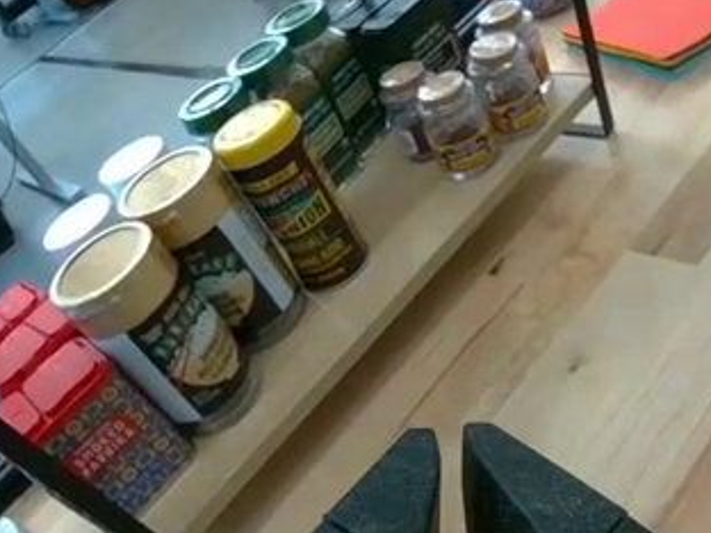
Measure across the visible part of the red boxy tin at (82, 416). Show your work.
Physical size ≈ 8.9 cm
Endpoints: (36, 370), (158, 492)
Apparent size = √((158 − 36)² + (492 − 370)²) = 173 px
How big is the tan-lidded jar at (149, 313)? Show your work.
Physical size ≈ 12.0 cm
Endpoints: (82, 246), (244, 408)
Apparent size = √((244 − 82)² + (408 − 246)²) = 229 px
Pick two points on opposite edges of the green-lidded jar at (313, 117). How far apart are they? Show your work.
Physical size ≈ 10.6 cm
Endpoints: (249, 46), (356, 164)
Apparent size = √((356 − 249)² + (164 − 46)²) = 159 px
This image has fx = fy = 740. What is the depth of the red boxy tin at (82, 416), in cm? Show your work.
Distance = focal length × physical size / apparent size = 740 × 8.9 / 173 = 38.1 cm
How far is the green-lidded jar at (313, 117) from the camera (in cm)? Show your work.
Distance = focal length × physical size / apparent size = 740 × 10.6 / 159 = 49.3 cm
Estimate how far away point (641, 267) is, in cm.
42.6
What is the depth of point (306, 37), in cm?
48.9
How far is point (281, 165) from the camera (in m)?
0.41
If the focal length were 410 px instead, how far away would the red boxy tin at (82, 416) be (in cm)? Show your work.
Distance = focal length × physical size / apparent size = 410 × 8.9 / 173 = 21.1 cm
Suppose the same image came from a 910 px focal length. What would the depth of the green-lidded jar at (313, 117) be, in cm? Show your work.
Distance = focal length × physical size / apparent size = 910 × 10.6 / 159 = 60.7 cm
